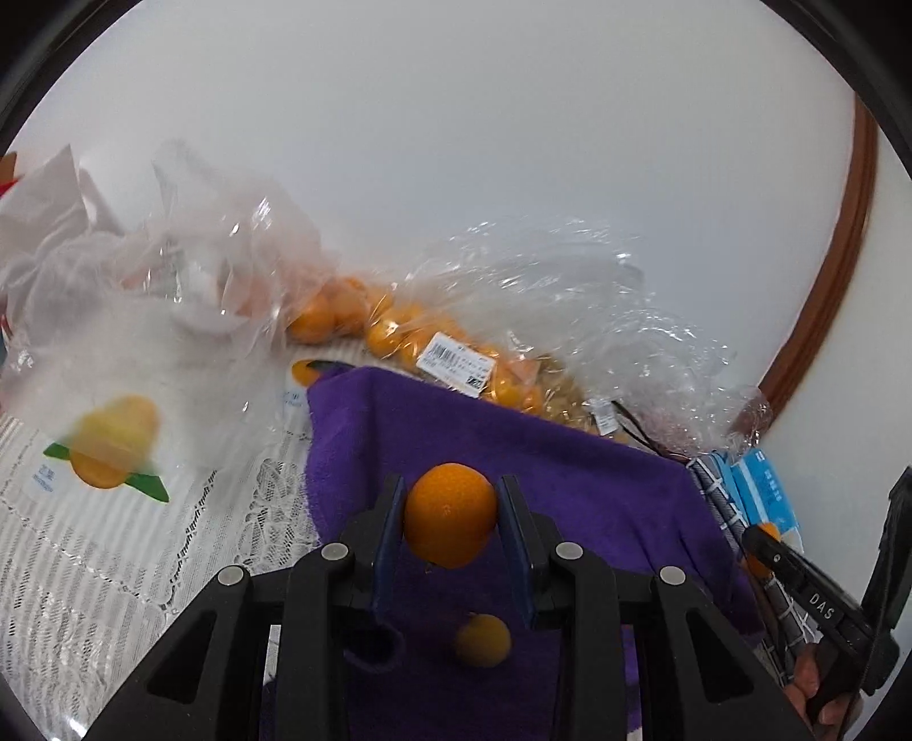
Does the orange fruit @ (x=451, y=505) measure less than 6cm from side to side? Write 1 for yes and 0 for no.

1

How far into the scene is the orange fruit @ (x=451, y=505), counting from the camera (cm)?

I'd estimate 10.4cm.

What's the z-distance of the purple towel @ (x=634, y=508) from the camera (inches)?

10.2in or so.

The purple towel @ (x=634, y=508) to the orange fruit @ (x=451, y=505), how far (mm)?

My estimate is 229mm.

